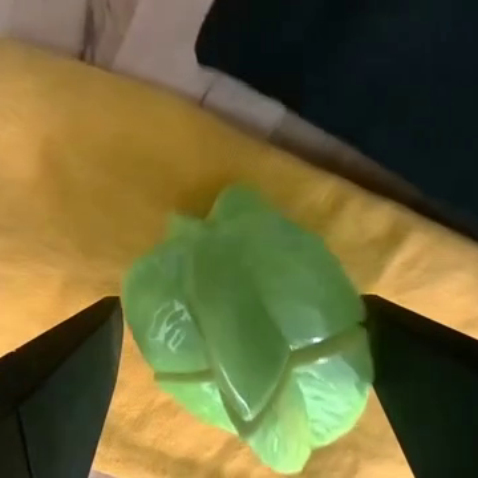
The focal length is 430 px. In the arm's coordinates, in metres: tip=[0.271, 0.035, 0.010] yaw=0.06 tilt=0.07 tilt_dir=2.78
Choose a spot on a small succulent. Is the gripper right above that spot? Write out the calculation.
Small succulent: at (244, 310)
Spot straight below the gripper: (247, 312)
Offset right in the image ~ -0.001 m
Offset up in the image ~ 0.011 m
Image right, in the arm's axes = (cos(yaw), sin(yaw)) = (cos(0.06), sin(0.06)) = (0.998, 0.060)
Image up, in the arm's axes = (-sin(yaw), cos(yaw)) = (-0.060, 0.998)
Move = offset right * image right + offset up * image up = -0.001 * (0.998, 0.060) + 0.011 * (-0.060, 0.998) = (-0.002, 0.011) m
New position = tip + move = (0.271, 0.035) + (-0.002, 0.011) = (0.269, 0.046) m
Distance to move = sqrt((-0.002)**2 + 0.011**2) = 0.011 m
Lined up (within 0.02 m)? 0.011 < 0.02, so yes
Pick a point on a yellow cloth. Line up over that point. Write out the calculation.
Yellow cloth: at (71, 153)
Spot straight below the gripper: (247, 312)
Offset right in the image ~ -0.045 m
Offset up in the image ~ 0.039 m
Image right, in the arm's axes = (cos(yaw), sin(yaw)) = (cos(0.06), sin(0.06)) = (0.998, 0.060)
Image up, in the arm's axes = (-sin(yaw), cos(yaw)) = (-0.060, 0.998)
Move = offset right * image right + offset up * image up = -0.045 * (0.998, 0.060) + 0.039 * (-0.060, 0.998) = (-0.047, 0.036) m
New position = tip + move = (0.271, 0.035) + (-0.047, 0.036) = (0.224, 0.071) m
Distance to move = sqrt((-0.047)**2 + 0.036**2) = 0.059 m
Lined up before the move (within 0.02 m)? 0.059 >= 0.02, so no
